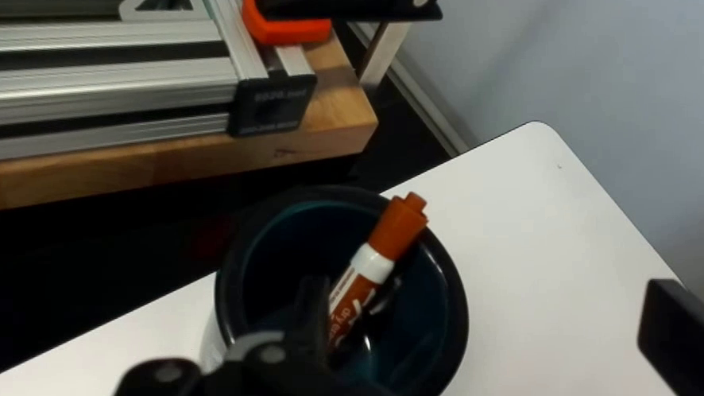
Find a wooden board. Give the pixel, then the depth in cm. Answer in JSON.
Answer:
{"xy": [345, 114], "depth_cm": 32.1}

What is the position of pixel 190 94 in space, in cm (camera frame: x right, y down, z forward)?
(-6.8, -4.4, 25.3)

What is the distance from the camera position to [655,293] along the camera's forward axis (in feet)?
0.484

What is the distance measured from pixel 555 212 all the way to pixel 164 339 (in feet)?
0.936

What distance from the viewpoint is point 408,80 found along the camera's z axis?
1576 mm

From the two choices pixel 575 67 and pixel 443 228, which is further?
pixel 575 67

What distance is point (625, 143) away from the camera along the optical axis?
115.5cm

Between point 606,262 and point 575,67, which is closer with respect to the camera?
point 606,262

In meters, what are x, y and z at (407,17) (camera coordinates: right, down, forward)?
(0.029, -0.093, 0.307)

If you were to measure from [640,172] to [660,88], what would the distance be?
175 mm

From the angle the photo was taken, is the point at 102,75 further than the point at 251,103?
No

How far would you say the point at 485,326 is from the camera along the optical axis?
1.154 ft

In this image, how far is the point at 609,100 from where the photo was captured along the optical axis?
1151mm

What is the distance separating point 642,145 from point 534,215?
845 mm

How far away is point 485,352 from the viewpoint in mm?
342

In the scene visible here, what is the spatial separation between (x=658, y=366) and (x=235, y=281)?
143mm

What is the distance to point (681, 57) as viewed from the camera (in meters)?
1.013

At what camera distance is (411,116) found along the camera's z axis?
5.156 ft
